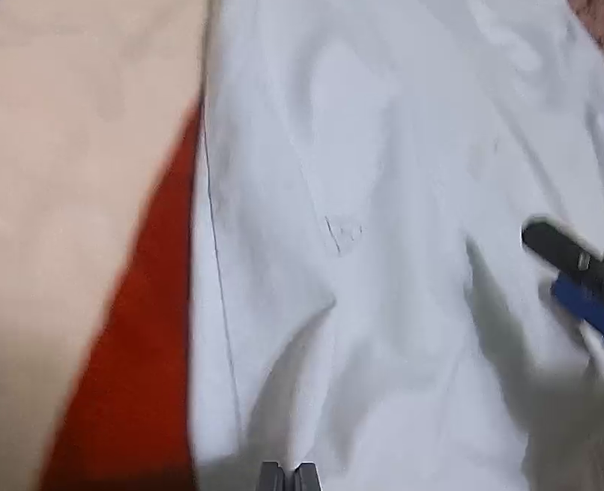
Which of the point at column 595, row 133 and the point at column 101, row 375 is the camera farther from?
The point at column 595, row 133
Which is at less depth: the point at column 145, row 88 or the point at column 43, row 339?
The point at column 43, row 339
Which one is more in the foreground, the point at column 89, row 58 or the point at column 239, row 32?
The point at column 89, row 58
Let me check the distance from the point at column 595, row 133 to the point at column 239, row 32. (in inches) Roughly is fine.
16 inches
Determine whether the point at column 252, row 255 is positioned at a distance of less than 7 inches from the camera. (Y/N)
N
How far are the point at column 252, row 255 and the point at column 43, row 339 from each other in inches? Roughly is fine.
3 inches
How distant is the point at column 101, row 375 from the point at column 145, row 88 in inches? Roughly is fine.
5 inches
